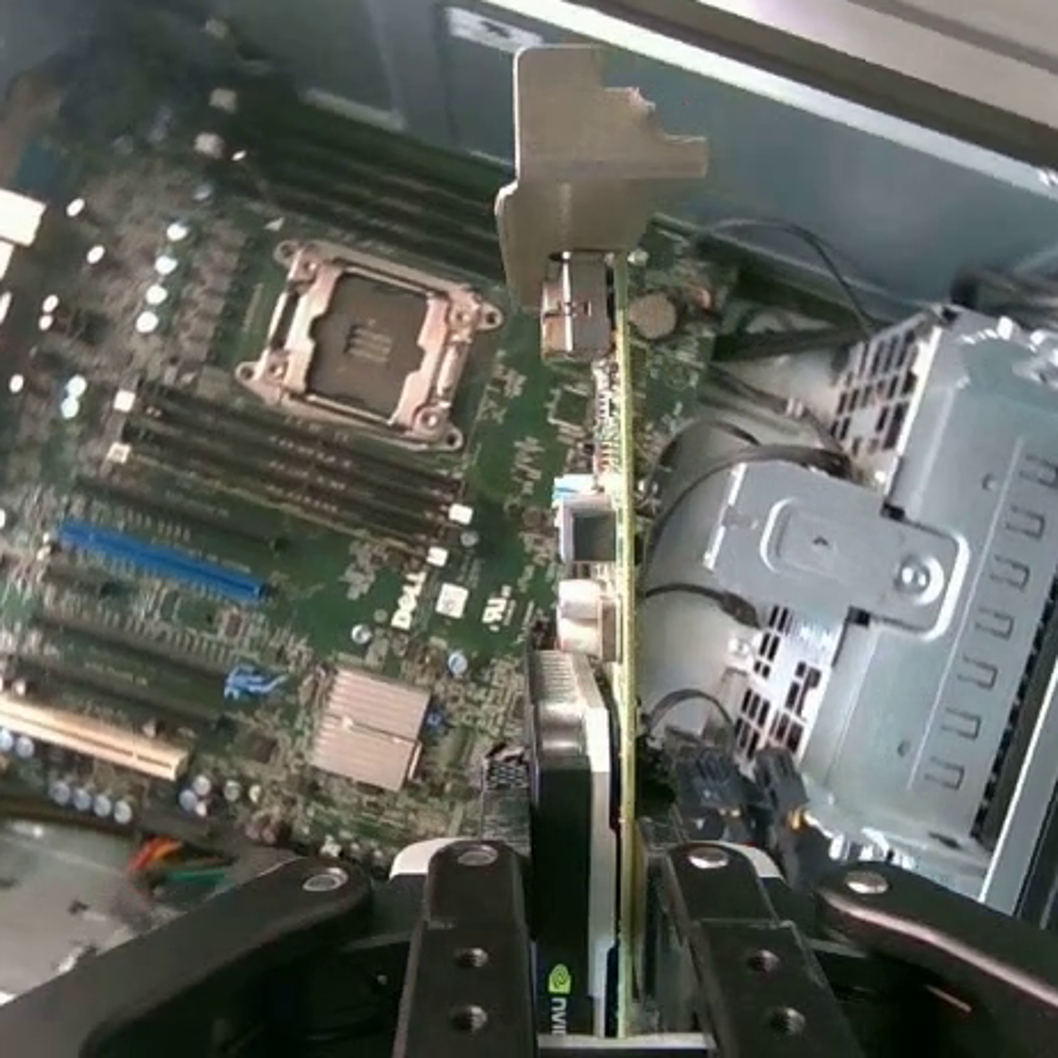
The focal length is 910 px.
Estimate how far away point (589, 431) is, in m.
0.396
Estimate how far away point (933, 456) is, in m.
0.321
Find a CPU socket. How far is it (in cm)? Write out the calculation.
Pixel: (369, 337)
Opposite edges: (274, 315), (461, 376)
Span in the image = sqrt((461 - 274)^2 + (376 - 315)^2) = 197 px
Physical span: about 8.5 cm
Depth = focal length * physical span / span in the image = 910 * 8.5 / 197 = 39.3 cm
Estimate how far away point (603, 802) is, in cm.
12.3
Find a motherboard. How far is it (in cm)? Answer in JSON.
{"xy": [257, 575], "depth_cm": 39.1}
